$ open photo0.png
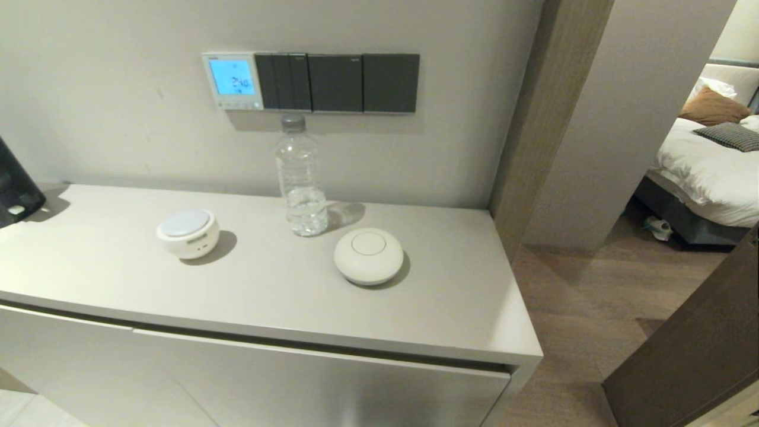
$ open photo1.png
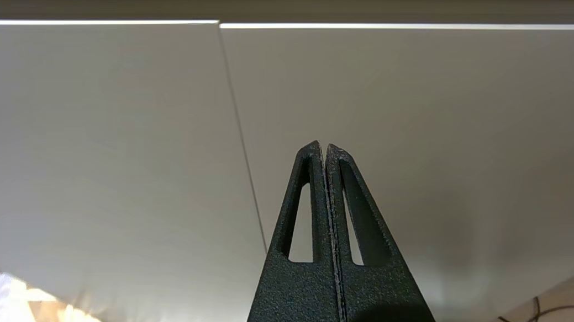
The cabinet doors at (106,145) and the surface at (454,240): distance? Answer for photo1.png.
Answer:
45.0 cm
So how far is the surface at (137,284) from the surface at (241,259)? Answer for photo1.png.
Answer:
25.5 cm
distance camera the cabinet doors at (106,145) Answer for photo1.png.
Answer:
34.6 cm
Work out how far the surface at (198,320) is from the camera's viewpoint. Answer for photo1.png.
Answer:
88.4 cm
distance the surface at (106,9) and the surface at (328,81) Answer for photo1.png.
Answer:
16.1 cm
